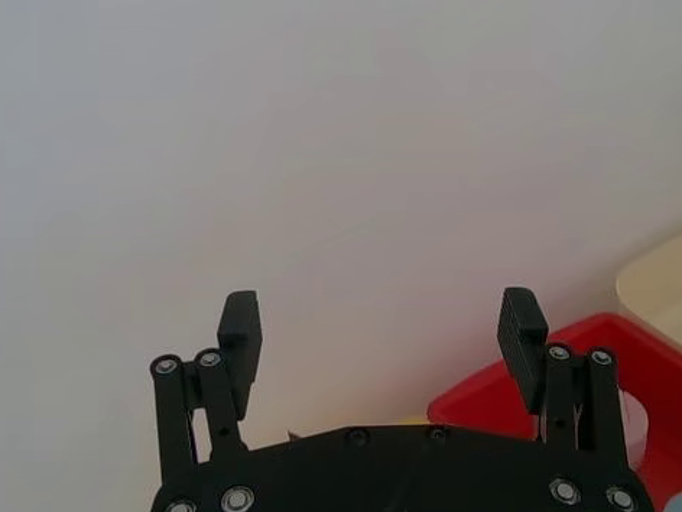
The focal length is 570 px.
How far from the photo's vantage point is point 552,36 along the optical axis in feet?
1.33

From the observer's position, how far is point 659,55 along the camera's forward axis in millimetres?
455

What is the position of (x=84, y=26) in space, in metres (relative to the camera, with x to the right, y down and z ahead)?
(-0.129, -0.115, 0.291)

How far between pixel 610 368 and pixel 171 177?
0.27 m

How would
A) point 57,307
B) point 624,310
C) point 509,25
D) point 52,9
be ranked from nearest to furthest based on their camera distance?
point 52,9, point 57,307, point 509,25, point 624,310

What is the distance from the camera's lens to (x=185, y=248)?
1.160ft

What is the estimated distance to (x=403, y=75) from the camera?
1.217ft

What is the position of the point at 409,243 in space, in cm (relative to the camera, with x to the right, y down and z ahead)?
(5.1, -0.9, 42.2)

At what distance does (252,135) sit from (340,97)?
0.06 meters

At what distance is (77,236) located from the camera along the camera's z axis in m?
0.33

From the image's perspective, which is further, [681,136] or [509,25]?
[681,136]

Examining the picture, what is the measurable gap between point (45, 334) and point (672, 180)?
527 millimetres

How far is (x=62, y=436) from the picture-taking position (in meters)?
0.36

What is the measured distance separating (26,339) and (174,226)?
0.10m

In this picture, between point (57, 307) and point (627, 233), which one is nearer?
point (57, 307)

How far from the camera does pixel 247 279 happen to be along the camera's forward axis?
379mm

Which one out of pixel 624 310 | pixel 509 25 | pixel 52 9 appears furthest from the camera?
pixel 624 310

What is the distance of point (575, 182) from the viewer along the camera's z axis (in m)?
0.47

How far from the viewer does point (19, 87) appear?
29.0 centimetres

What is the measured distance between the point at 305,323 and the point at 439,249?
0.12m

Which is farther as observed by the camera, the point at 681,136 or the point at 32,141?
the point at 681,136

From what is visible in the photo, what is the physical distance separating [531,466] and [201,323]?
296 millimetres

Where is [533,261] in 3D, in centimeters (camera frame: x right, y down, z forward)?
(16.6, 0.4, 48.0)
